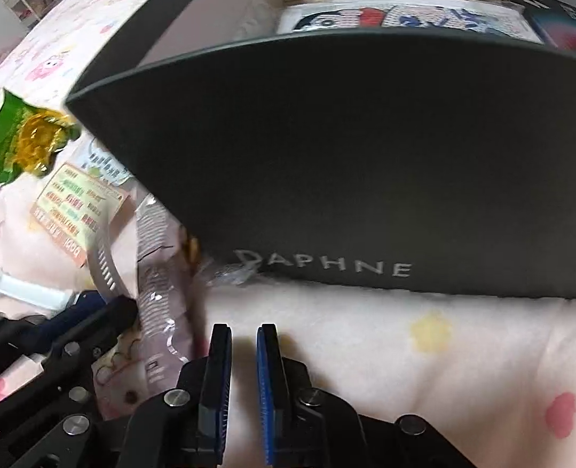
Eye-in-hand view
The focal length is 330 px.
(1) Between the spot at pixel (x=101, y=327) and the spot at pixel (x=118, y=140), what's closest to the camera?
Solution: the spot at pixel (x=118, y=140)
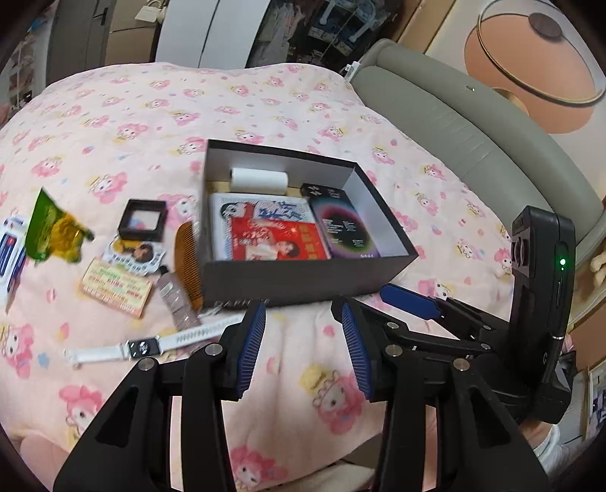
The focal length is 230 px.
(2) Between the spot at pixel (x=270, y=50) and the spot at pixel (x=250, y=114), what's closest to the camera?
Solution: the spot at pixel (x=250, y=114)
